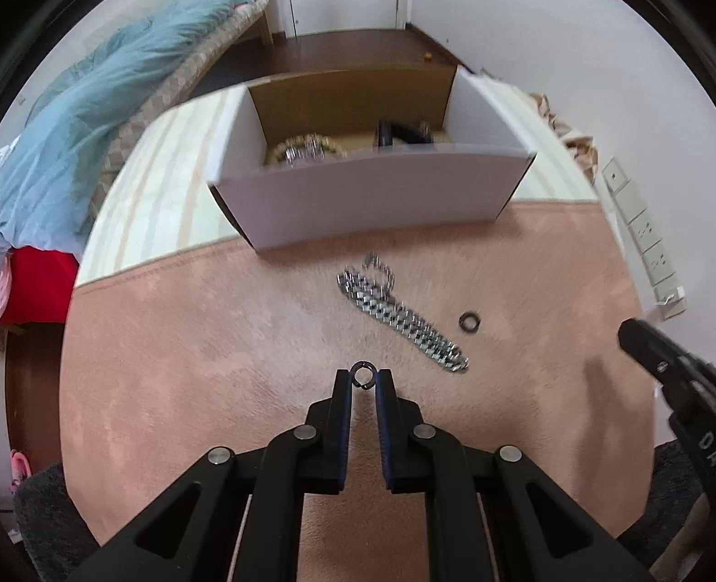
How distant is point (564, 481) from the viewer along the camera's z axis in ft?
0.383

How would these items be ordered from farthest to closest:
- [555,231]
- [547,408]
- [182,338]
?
[555,231]
[182,338]
[547,408]

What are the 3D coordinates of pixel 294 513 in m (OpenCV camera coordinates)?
(-0.014, 0.048, 0.046)

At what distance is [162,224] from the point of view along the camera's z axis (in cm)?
20.0

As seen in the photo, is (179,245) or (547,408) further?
(179,245)

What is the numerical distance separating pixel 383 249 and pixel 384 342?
61mm

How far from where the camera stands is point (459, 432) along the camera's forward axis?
0.451ft

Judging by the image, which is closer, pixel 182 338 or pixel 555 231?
pixel 182 338

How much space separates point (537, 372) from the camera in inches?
5.82

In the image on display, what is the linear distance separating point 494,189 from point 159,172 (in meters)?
0.318

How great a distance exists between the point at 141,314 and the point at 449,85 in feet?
1.030

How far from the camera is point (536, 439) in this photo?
131 mm

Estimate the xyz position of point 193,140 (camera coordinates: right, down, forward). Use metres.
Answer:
(-0.187, -0.173, 0.245)

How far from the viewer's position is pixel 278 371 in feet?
0.504

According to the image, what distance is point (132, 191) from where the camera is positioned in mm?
222

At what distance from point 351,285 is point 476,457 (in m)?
0.124

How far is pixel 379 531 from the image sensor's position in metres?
0.116

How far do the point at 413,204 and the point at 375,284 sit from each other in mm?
55

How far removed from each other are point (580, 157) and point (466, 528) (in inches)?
32.04

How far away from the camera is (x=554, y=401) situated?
0.458 feet

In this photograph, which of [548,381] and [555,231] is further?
[555,231]

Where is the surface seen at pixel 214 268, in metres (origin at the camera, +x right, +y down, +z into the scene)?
(-0.102, -0.017, 0.180)

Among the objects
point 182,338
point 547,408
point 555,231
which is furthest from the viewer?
point 555,231
